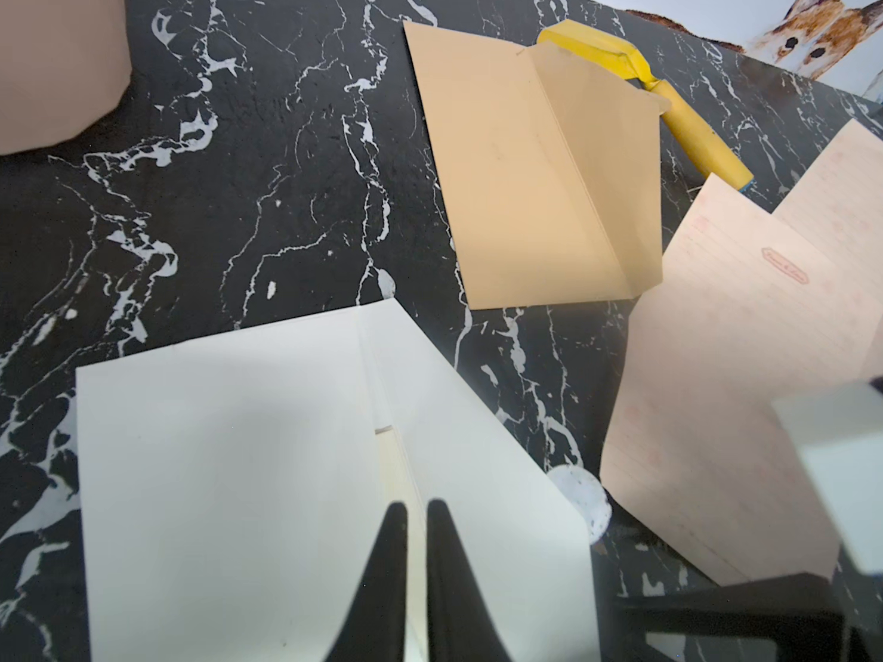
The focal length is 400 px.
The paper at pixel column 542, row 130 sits 26.6 cm from the gripper's fingertips.
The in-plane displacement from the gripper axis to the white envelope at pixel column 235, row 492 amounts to 6.6 cm to the left and 3.5 cm down.
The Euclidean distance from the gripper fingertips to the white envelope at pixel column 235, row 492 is 8.3 cm.
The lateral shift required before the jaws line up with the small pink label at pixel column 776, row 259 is 22.4 cm to the right.
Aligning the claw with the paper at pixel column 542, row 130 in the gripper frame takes 8.7 cm to the right and 5.8 cm up.
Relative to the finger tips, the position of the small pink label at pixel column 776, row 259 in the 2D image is higher.
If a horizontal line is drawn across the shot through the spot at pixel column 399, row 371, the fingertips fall below it.
